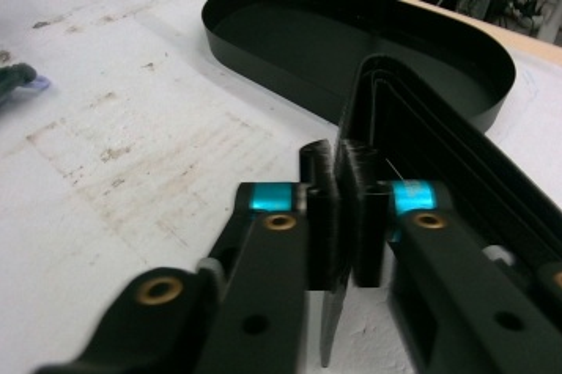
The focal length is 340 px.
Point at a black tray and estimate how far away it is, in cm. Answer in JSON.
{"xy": [296, 43], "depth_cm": 34.1}
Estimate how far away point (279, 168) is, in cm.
24.2
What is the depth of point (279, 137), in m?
0.262
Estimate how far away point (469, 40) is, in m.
0.301
